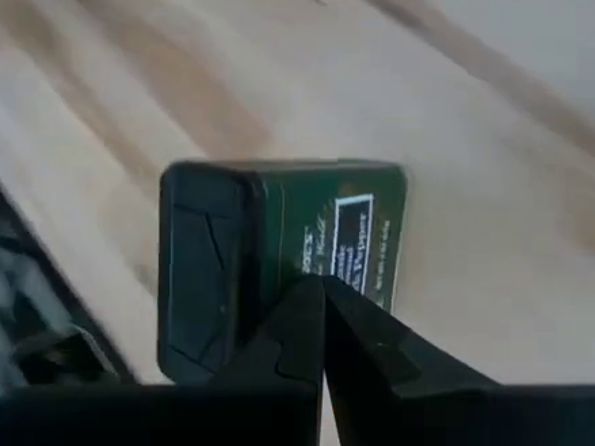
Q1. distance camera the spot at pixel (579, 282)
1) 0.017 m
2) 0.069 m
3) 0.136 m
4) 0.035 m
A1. 3)

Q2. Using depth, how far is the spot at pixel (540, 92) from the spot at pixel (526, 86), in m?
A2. 0.004 m

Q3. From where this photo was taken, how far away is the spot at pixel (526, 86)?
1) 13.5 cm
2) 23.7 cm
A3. 1)

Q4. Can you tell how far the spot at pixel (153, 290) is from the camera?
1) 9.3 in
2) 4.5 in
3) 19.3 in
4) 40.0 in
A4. 1)

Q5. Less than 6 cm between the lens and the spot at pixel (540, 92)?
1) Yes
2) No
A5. 2)

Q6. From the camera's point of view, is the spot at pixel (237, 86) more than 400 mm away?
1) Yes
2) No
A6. 2)

